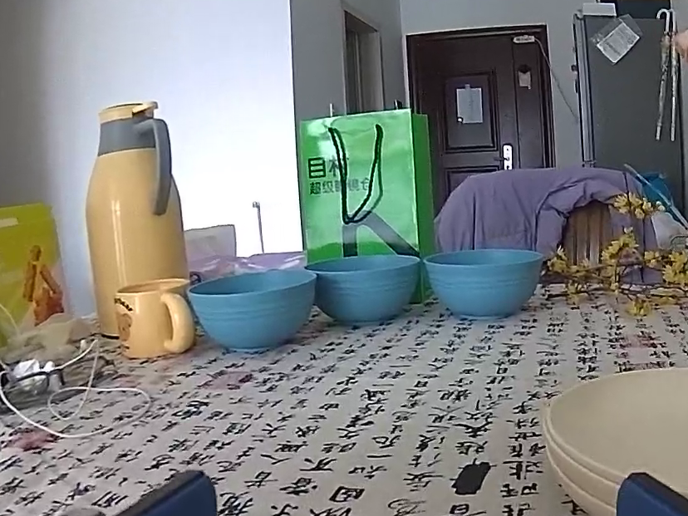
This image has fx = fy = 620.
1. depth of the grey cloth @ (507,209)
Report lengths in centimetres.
143.7
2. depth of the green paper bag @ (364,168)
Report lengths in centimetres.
82.1
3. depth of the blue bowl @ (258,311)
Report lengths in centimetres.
60.8
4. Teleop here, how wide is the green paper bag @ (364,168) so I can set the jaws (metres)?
0.187
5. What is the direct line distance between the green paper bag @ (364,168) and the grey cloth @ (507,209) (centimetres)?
68.1
